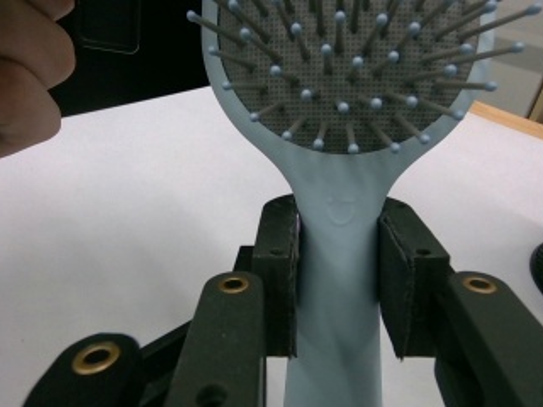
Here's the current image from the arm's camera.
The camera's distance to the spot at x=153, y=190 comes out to 28.3 centimeters.
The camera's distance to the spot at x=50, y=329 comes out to 19.0 centimeters.
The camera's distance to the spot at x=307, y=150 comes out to 8.1 centimeters.
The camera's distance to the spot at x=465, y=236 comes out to 24.3 centimeters.
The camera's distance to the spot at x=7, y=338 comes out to 18.7 centimeters.
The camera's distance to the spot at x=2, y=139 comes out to 11.9 centimeters.
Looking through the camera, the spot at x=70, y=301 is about 20.4 centimeters away.
